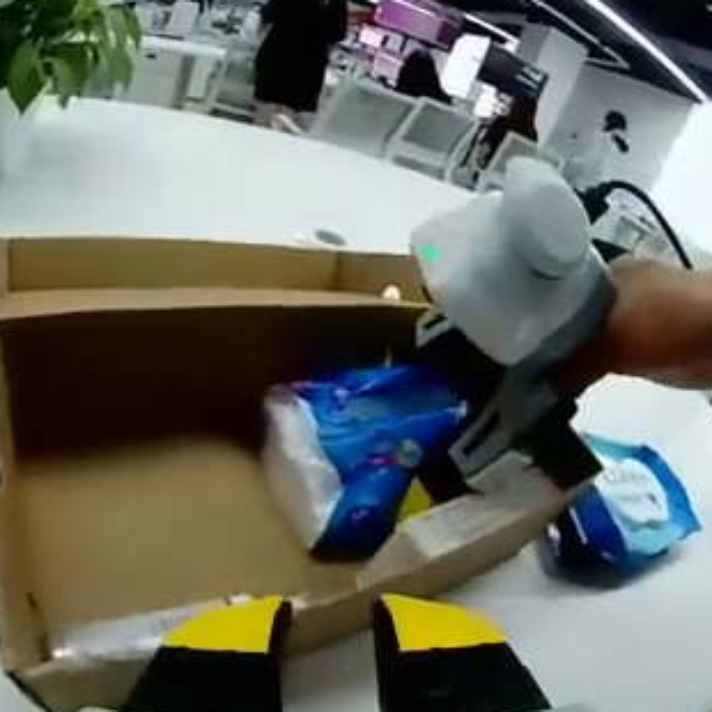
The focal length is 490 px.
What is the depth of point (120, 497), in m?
0.235
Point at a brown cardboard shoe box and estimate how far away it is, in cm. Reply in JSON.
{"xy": [132, 354], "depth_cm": 23.7}
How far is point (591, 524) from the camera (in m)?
0.288
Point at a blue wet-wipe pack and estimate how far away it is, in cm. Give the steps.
Position in the image: (352, 435)
Opposite edges: (292, 520), (395, 365)
Apparent size = sqrt((395 - 292)**2 + (520 - 365)**2) = 186 px
True size ~ 10.7 cm
Depth = focal length * true size / apparent size = 490 * 10.7 / 186 = 28.2 cm
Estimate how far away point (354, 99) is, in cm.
186.4
